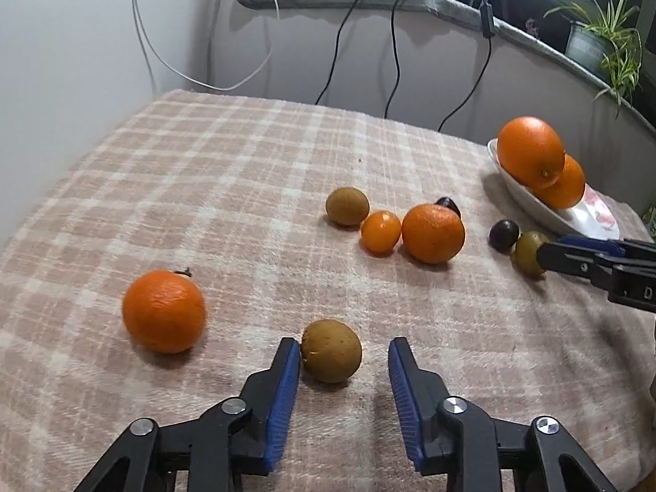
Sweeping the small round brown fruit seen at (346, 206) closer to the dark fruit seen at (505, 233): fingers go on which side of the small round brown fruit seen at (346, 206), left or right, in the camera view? left
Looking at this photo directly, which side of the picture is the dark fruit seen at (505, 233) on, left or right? right
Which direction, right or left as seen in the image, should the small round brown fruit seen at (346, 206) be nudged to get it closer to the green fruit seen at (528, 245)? right
